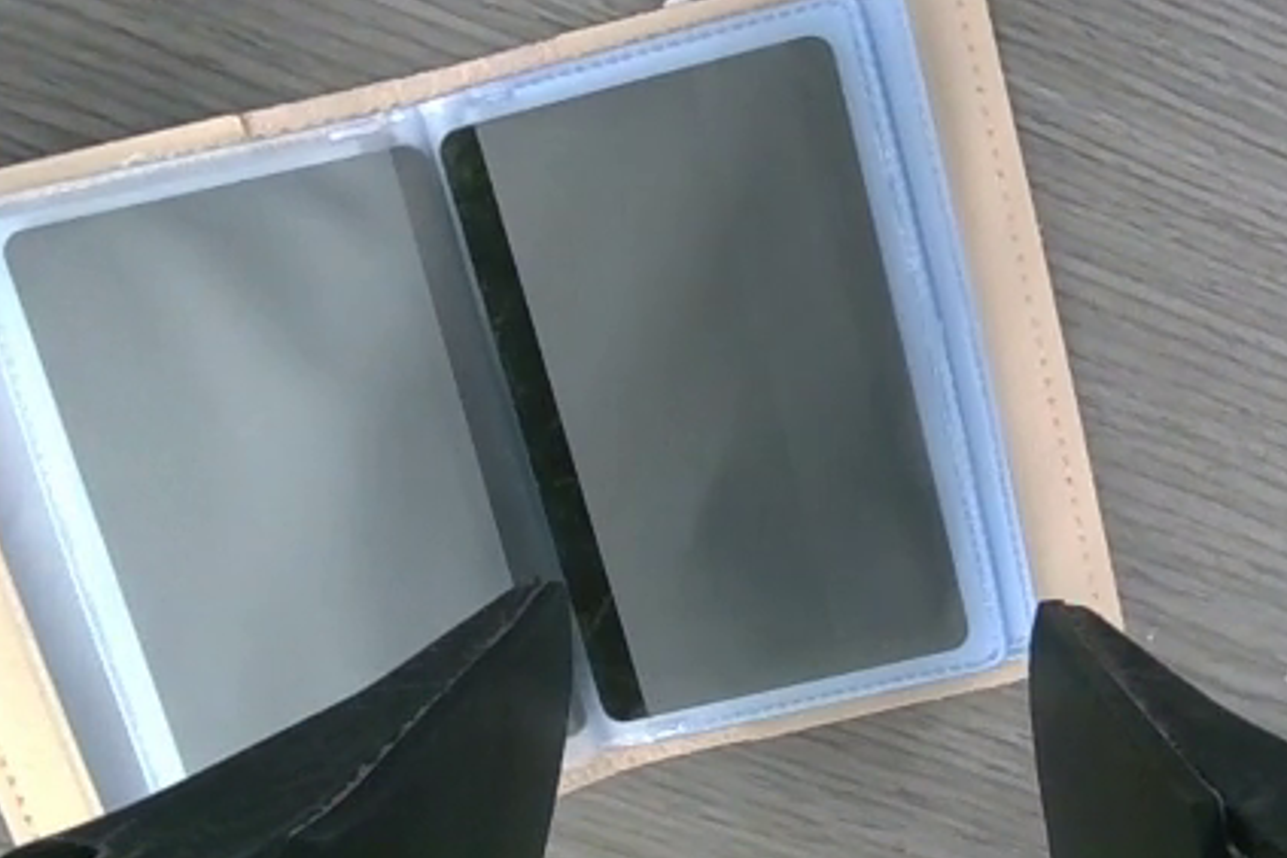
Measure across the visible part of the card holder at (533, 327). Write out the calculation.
Physical size ≈ 13.5 cm
Edge pixels: (8, 554), (973, 314)
Apparent size = √((973 - 8)² + (554 - 314)²) = 994 px
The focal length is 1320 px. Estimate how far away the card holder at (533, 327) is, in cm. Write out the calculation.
Distance from the camera = focal length × physical size / apparent size = 1320 × 13.5 / 994 = 17.9 cm
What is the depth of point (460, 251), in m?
0.17
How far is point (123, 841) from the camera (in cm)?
7.9
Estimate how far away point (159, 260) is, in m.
0.17
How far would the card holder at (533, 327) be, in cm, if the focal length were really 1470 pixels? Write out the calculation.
Distance from the camera = focal length × physical size / apparent size = 1470 × 13.5 / 994 = 20.0 cm
